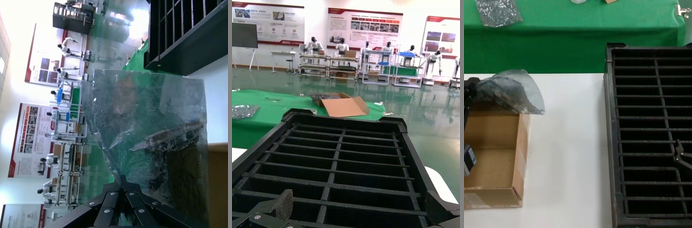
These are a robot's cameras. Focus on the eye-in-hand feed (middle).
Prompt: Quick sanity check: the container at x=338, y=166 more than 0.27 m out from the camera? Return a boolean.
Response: True

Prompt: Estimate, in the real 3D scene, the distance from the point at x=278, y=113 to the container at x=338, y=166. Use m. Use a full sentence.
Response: The distance separating the point at x=278, y=113 and the container at x=338, y=166 is roughly 0.77 m.

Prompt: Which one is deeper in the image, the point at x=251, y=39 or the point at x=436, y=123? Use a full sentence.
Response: Depth comparison of the point at x=436, y=123 and the point at x=251, y=39: the farther is the point at x=251, y=39.

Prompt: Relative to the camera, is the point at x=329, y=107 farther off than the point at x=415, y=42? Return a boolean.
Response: False

